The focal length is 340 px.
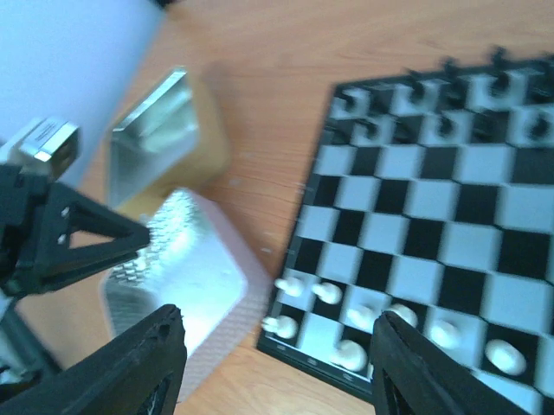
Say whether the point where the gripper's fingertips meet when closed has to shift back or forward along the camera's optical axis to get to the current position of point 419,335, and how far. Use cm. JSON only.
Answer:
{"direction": "back", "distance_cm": 2.2}

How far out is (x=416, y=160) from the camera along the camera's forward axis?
28.3cm

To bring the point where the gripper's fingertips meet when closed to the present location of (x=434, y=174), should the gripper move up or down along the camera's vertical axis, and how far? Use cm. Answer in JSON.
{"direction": "up", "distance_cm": 5.8}

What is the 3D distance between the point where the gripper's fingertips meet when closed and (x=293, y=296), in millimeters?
214

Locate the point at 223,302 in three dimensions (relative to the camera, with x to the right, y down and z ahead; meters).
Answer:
(-0.056, 0.103, 0.362)

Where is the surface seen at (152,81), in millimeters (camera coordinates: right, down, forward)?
(-243, -244, 660)

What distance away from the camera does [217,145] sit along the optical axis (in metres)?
0.431

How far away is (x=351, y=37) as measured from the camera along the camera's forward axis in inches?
15.70

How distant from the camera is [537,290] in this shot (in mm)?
209

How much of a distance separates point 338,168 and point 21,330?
2.081 feet

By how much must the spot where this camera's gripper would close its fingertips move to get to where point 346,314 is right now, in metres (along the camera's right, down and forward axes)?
(0.054, 0.054, 0.175)

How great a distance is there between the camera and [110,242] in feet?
0.804

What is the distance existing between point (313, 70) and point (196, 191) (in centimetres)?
21.8

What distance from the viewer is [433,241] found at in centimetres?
25.3

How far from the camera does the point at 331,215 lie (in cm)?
31.0

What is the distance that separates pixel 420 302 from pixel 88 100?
2.481 ft

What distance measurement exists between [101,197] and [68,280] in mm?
392

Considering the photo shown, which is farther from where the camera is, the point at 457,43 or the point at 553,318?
the point at 457,43

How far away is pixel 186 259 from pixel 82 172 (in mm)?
465

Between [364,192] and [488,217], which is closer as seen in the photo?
[488,217]

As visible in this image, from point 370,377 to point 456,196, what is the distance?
0.488 ft

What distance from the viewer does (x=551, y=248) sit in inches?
8.35

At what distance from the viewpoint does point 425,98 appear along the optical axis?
298 mm

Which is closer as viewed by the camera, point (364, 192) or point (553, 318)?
point (553, 318)

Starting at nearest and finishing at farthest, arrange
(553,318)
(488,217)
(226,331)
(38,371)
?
(553,318) → (488,217) → (226,331) → (38,371)

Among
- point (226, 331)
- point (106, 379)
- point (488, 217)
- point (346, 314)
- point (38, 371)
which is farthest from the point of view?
point (38, 371)

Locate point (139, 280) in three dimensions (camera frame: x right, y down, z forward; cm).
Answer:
(-18.2, 9.9, 44.8)
